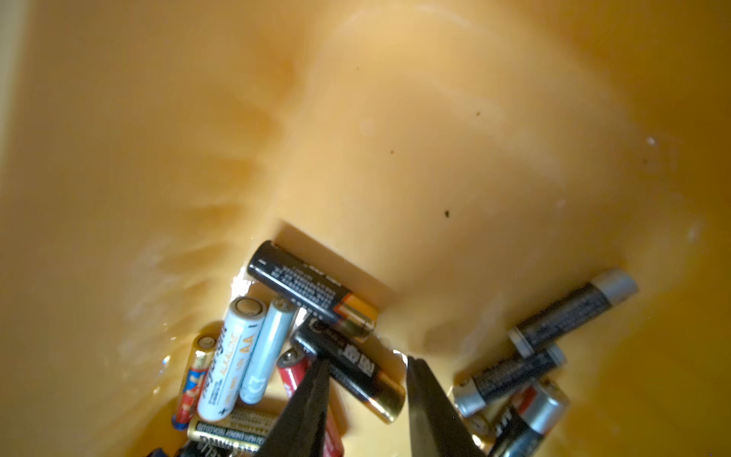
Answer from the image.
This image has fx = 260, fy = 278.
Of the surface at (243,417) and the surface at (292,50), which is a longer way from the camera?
The surface at (243,417)
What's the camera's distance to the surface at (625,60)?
7.7 cm
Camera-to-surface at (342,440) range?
11.4 cm
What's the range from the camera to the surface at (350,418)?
11.2 cm
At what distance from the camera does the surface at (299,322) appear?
10.4 cm
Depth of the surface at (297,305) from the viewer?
10.0 cm
